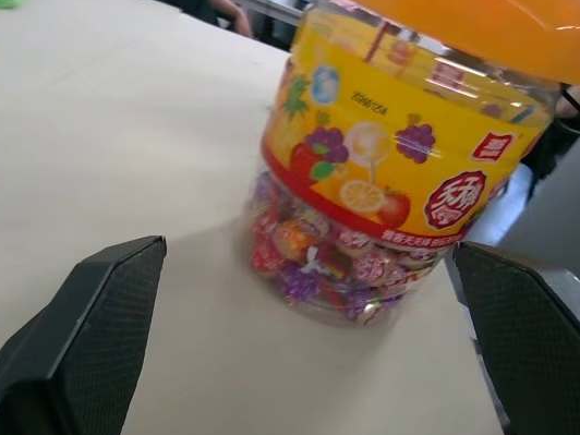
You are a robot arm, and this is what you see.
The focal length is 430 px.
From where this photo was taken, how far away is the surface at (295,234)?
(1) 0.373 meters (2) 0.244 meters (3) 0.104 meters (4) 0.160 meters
2
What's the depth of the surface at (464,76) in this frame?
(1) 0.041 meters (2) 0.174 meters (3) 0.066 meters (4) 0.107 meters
2
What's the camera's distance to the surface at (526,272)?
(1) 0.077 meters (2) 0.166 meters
1
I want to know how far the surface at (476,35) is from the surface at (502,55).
0.012 meters
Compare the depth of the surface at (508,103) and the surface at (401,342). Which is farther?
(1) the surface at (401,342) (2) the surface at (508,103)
1
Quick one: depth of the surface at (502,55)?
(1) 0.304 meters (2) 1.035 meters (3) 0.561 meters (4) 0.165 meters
4
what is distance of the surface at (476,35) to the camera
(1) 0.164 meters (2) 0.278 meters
1
